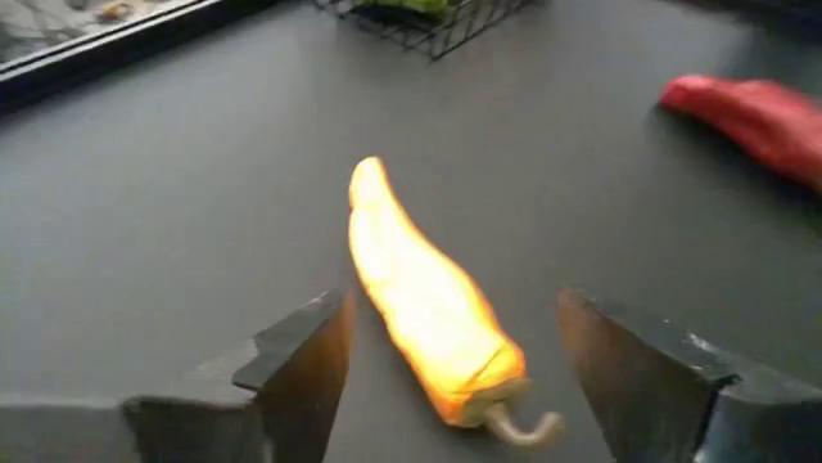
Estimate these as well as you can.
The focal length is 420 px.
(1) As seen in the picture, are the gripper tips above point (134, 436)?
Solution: yes
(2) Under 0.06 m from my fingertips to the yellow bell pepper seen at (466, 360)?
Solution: yes
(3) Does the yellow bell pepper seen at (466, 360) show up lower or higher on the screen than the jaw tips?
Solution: lower
